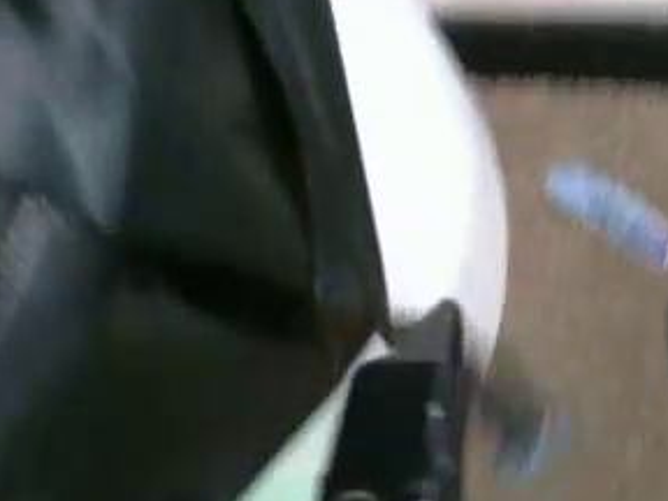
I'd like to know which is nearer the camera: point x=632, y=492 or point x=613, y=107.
Point x=632, y=492.
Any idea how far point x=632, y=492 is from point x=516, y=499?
7.0 centimetres.
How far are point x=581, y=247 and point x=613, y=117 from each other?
8.8 centimetres.
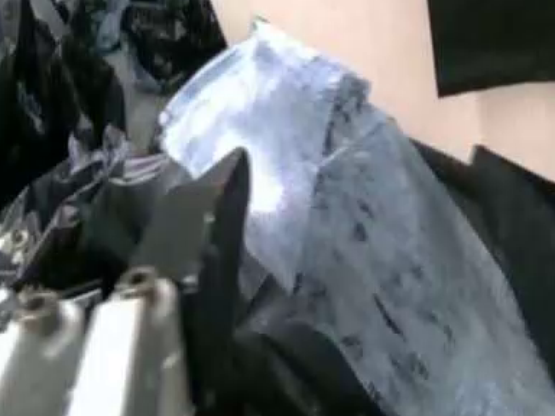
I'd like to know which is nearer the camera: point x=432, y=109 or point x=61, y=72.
Point x=432, y=109.
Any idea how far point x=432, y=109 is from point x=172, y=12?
60.8 centimetres.
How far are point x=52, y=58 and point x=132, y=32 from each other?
19.0 centimetres.
